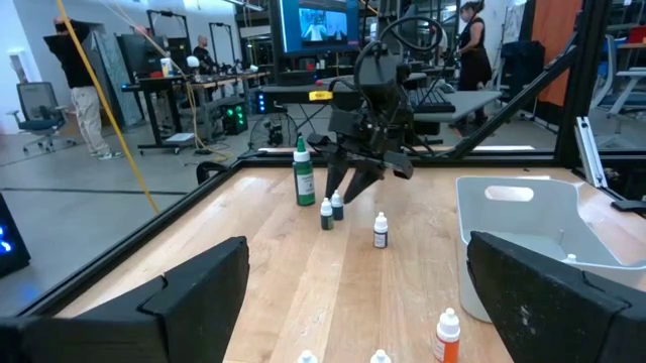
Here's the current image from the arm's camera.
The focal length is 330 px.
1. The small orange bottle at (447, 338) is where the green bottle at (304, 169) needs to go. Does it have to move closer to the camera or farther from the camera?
closer
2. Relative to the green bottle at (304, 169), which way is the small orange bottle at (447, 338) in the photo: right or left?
right
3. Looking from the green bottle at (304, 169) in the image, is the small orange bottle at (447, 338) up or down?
down
